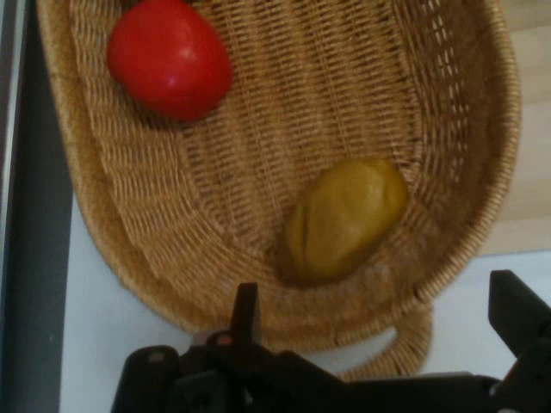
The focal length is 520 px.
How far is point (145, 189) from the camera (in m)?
0.356
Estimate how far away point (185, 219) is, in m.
0.359
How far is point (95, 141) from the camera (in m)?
0.345
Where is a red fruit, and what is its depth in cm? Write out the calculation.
Location: (167, 56)
Edges: (132, 97), (207, 22)
Apparent size = sqrt((207 - 132)^2 + (97 - 22)^2) = 106 px
True size: about 6.7 cm
Distance from the camera = focal length * true size / apparent size = 520 * 6.7 / 106 = 32.9 cm
